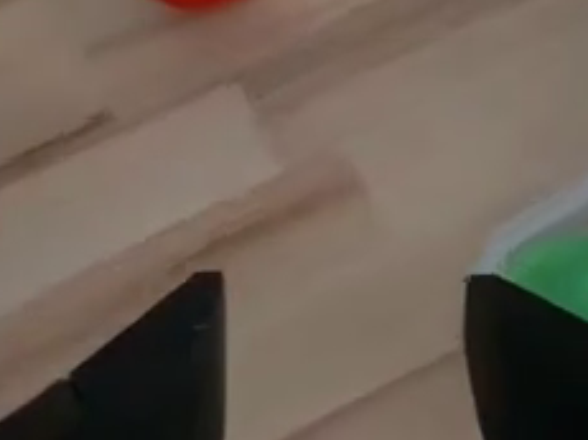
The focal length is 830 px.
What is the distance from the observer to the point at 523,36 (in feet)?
1.103

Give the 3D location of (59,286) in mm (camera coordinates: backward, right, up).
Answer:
(-327, -94, -26)

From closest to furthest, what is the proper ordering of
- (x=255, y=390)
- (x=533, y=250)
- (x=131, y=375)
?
(x=131, y=375), (x=533, y=250), (x=255, y=390)

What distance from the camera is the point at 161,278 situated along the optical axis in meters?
0.329

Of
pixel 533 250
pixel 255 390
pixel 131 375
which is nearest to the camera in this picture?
pixel 131 375

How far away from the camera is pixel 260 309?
0.329 metres

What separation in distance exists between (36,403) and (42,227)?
0.269 metres

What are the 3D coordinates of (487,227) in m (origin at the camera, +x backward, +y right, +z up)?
(-0.333, 0.077, -0.003)

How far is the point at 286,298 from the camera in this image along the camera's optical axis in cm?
32.9

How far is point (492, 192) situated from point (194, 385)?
0.268m

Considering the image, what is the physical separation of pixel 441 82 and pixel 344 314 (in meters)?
0.101

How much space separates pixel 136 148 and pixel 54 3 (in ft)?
0.228

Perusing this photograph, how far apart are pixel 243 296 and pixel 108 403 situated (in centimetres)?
25.9

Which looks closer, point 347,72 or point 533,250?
point 533,250

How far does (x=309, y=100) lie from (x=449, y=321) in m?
0.105

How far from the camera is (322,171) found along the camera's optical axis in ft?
1.089

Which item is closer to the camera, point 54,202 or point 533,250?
point 533,250

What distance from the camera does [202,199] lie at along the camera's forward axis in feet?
1.084

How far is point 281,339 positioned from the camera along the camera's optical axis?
32.9 cm

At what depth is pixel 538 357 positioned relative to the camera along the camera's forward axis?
3.29 inches

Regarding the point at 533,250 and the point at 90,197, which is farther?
the point at 90,197

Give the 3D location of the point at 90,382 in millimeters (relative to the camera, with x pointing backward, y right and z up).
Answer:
(-75, -18, -15)

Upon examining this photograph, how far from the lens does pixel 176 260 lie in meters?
0.329
